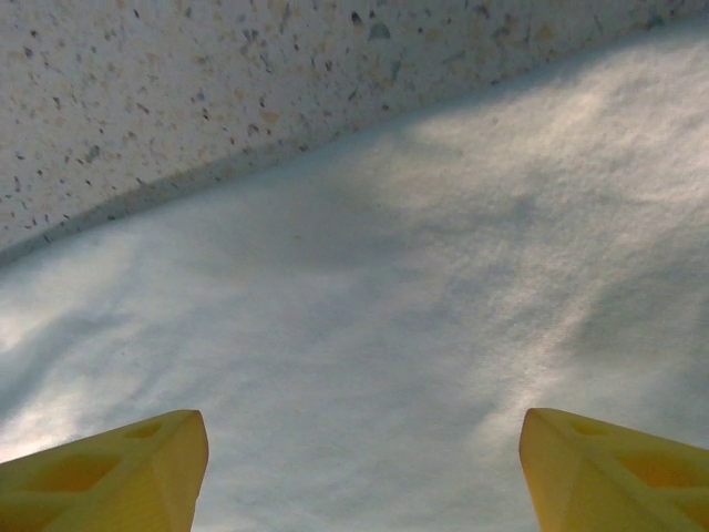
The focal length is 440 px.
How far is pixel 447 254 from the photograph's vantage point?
0.12 m

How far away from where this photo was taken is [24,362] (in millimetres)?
175

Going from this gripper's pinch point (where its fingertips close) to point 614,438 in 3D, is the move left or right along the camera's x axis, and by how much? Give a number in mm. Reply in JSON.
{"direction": "right", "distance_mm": 43}

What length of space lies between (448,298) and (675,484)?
0.06 m

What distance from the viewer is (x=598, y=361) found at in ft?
0.36

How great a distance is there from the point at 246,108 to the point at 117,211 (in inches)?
2.34

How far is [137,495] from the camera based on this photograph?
6.7cm

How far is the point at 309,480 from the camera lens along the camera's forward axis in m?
0.15

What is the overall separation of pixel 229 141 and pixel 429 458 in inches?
4.40

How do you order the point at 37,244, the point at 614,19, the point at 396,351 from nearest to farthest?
the point at 614,19 → the point at 396,351 → the point at 37,244

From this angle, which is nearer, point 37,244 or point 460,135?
point 460,135

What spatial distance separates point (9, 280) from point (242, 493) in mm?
122

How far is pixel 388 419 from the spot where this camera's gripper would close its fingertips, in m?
0.04

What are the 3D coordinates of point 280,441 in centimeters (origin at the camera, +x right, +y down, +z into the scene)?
(-2.5, 5.8, 14.6)

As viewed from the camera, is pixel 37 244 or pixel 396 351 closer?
pixel 396 351

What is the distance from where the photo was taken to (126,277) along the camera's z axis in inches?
5.89

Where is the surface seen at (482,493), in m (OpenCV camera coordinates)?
(0.038, 0.067, 0.129)

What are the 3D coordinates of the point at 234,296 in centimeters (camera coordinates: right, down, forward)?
(-3.9, 0.8, 13.8)

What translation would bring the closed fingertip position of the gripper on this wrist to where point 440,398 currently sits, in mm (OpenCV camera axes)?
(23, 2, 33)

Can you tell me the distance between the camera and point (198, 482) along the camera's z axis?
9.1 centimetres

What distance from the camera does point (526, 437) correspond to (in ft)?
0.30

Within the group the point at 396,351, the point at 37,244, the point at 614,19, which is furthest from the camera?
the point at 37,244

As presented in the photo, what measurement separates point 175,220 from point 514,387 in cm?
11.4

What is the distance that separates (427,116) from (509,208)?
3.1 centimetres

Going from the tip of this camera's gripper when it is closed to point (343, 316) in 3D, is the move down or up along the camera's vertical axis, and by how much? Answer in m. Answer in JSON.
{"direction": "up", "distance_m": 0.021}

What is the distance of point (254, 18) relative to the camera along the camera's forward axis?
0.12 meters

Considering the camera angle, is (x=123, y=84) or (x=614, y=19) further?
(x=123, y=84)
